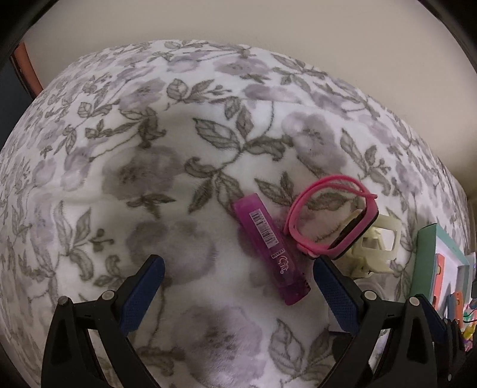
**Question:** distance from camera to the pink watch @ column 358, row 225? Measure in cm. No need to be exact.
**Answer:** 9 cm

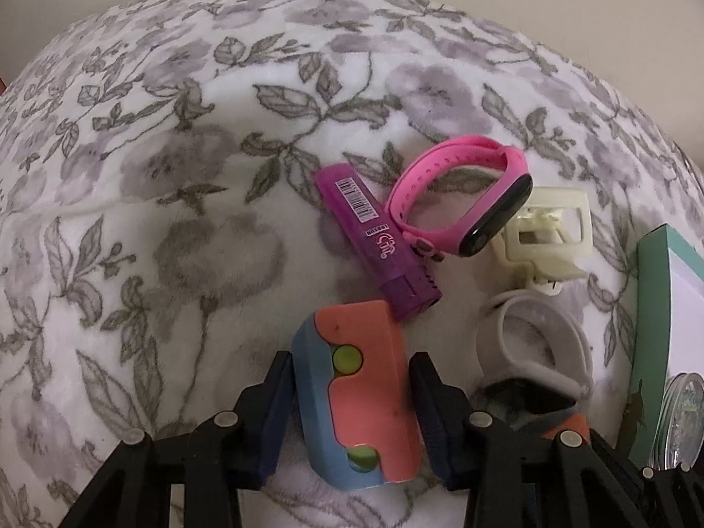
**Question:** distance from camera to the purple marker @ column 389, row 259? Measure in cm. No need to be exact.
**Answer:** 12 cm

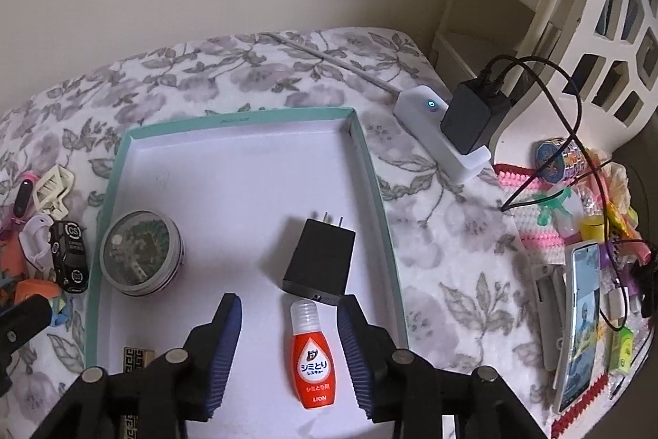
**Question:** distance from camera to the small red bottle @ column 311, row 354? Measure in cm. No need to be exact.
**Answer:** 18 cm

